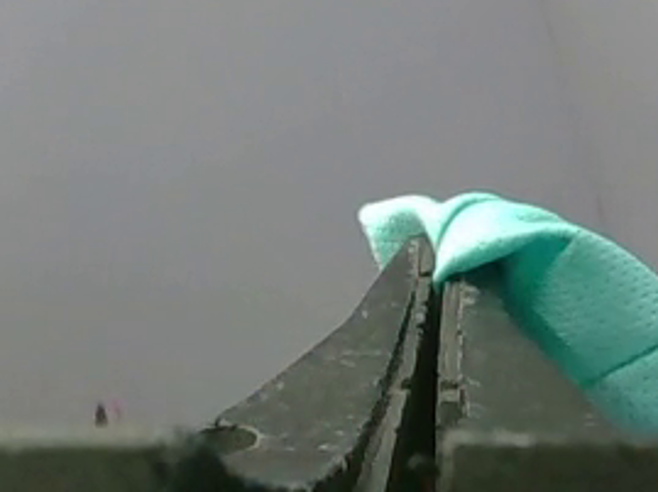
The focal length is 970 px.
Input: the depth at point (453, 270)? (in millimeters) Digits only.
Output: 124
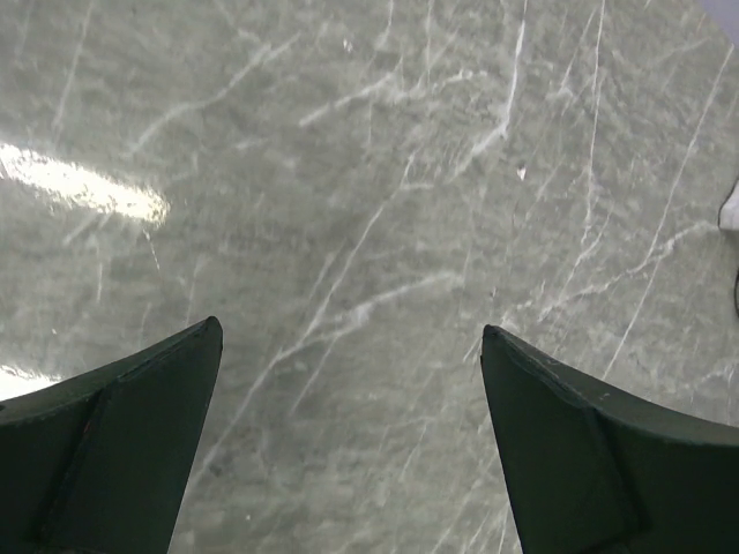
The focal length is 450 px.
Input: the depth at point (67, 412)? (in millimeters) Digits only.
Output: 75
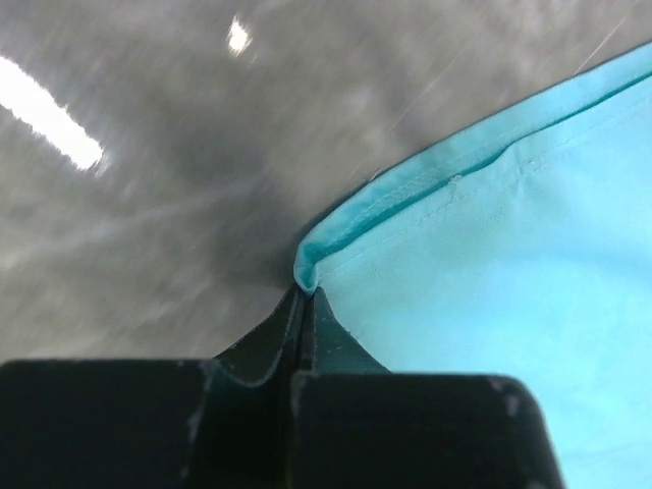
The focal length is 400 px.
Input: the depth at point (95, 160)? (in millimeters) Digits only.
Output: 113
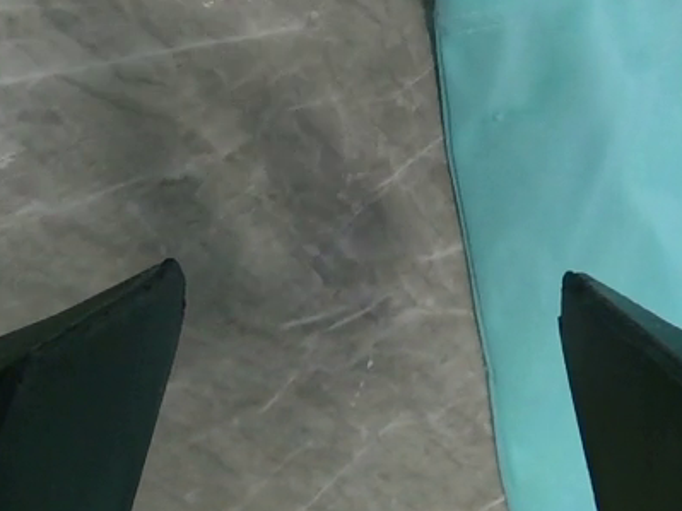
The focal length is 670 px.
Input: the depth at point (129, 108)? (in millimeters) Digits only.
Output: 195
